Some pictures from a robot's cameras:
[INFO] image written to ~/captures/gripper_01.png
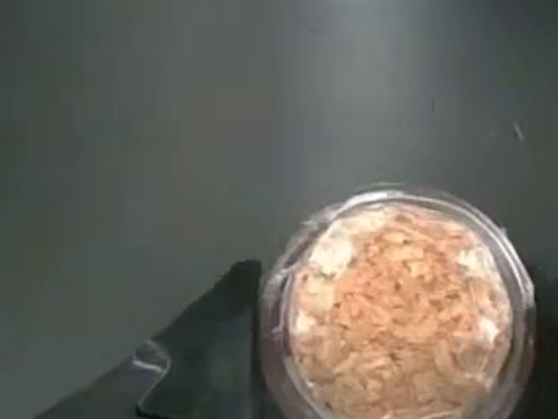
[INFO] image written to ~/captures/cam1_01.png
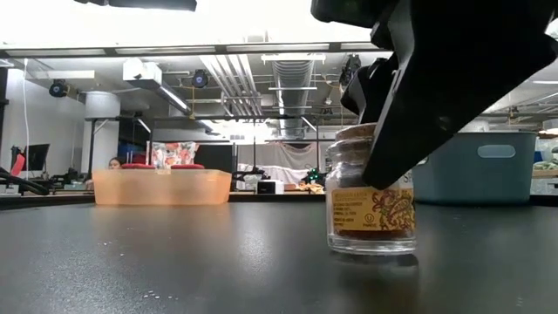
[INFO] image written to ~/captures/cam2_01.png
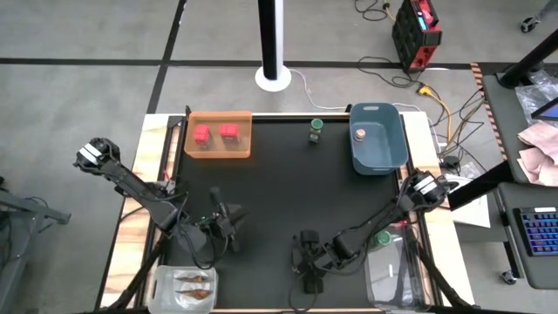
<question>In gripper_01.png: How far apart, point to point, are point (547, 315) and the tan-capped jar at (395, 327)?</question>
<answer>approx 0.8 inches</answer>
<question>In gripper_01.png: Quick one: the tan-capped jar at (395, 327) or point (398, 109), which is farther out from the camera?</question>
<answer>Point (398, 109).</answer>
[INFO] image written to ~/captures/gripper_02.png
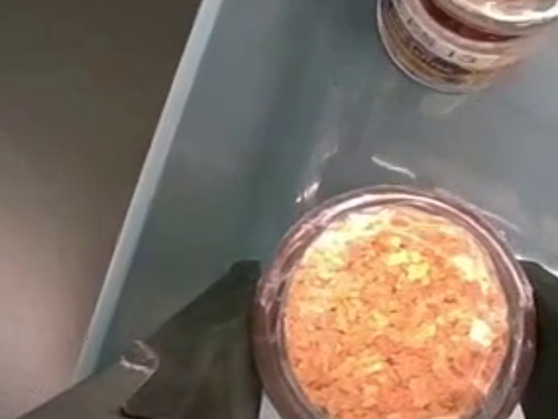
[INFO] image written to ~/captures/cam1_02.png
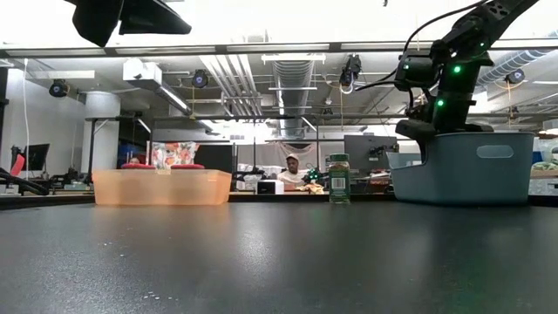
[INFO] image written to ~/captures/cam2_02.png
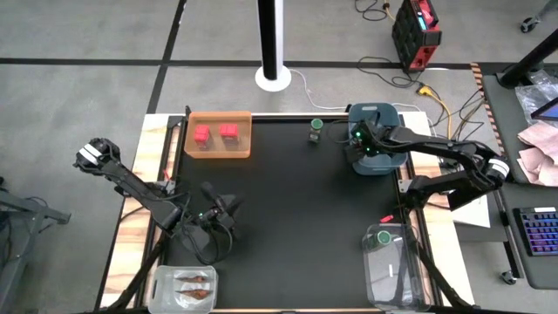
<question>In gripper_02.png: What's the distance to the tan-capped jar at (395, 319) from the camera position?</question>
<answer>About 3.3 inches from the camera.</answer>
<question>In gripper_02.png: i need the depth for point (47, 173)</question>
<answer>Approximately 7.0 inches.</answer>
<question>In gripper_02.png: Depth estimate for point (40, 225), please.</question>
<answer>Point (40, 225) sits about 7.0 inches away.</answer>
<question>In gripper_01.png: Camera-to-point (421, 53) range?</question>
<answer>Looks like 5.8 inches.</answer>
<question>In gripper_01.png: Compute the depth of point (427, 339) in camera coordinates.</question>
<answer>Point (427, 339) sits about 3.3 inches away.</answer>
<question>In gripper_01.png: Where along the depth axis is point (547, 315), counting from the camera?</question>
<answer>The depth is 3.3 inches.</answer>
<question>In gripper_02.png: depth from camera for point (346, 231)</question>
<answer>Somewhere near 3.4 inches.</answer>
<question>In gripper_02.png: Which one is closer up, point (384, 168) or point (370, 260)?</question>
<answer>Point (370, 260), by the look of it.</answer>
